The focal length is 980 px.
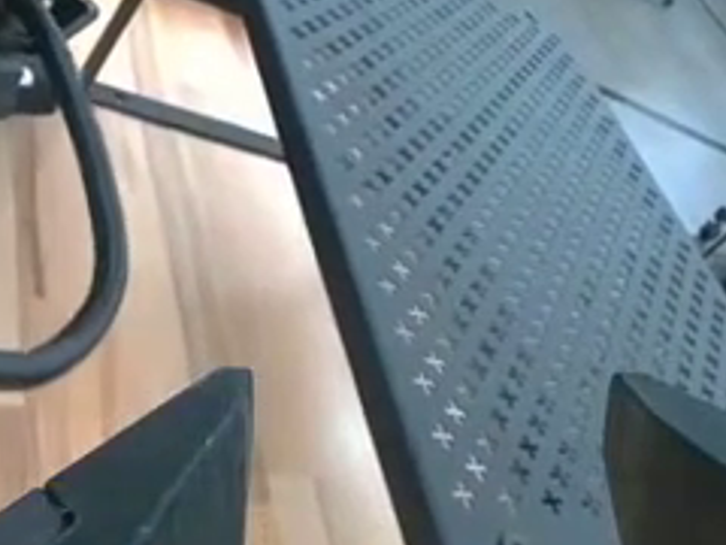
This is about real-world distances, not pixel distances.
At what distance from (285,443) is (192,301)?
0.074 metres

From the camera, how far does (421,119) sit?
0.353 metres

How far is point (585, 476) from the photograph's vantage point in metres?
0.271

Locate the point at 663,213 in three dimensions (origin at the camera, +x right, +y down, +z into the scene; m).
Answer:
(0.134, -0.027, 0.437)

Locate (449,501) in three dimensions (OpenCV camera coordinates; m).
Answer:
(0.020, 0.053, 0.232)

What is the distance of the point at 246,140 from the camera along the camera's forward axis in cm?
52.3

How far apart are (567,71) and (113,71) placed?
0.229 m

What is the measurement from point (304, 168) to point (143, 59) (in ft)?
0.845

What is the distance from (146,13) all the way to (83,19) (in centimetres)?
15.0

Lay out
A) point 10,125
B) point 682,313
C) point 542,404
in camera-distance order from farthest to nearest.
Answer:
point 10,125, point 682,313, point 542,404

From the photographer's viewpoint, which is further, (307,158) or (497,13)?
(497,13)

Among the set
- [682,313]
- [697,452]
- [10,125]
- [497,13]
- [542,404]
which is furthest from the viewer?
[497,13]

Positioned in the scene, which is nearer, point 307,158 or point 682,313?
point 307,158

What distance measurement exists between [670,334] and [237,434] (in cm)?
29.4

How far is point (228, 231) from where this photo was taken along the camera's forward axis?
470mm

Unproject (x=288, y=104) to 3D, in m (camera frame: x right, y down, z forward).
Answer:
(-0.024, -0.054, 0.312)

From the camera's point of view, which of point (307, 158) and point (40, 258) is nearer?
point (307, 158)

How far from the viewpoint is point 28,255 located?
38.6cm

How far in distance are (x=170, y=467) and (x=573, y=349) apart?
250 millimetres

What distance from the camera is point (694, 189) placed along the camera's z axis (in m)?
3.139

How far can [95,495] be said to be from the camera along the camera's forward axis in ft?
0.240

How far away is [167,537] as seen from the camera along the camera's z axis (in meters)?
0.074

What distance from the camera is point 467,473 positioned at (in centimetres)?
24.3
